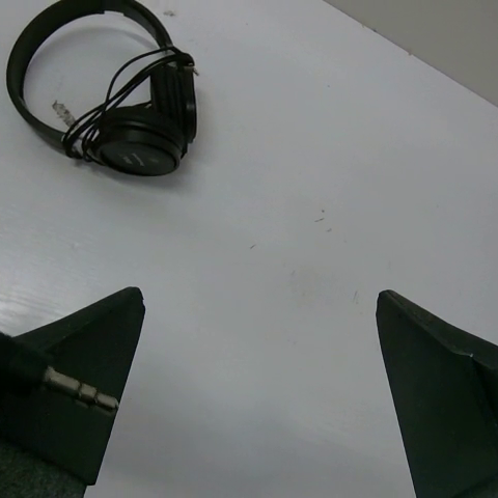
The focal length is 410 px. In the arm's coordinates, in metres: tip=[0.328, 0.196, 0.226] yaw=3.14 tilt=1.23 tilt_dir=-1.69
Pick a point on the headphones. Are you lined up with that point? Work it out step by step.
Headphones: pixel (143, 139)
Going straight down, the gripper lands at: (188, 348)
Error right in the image ≈ -0.053 m
Error up in the image ≈ 0.148 m
Image right, in the arm's axes = (cos(yaw), sin(yaw)) = (cos(3.14), sin(3.14)) = (-1.000, 0.002)
Image up, in the arm's axes = (-sin(yaw), cos(yaw)) = (-0.002, -1.000)
Move = error right × image right + error up × image up = -0.053 × (-1.000, 0.002) + 0.148 × (-0.002, -1.000) = (0.053, -0.148) m
Target = tip + move = (0.328, 0.196) + (0.053, -0.148) = (0.381, 0.048) m
Distance to move = √(0.053² + (-0.148)²) = 0.157 m
Lined up (within 0.02 m)? 0.157 ≥ 0.02, so no
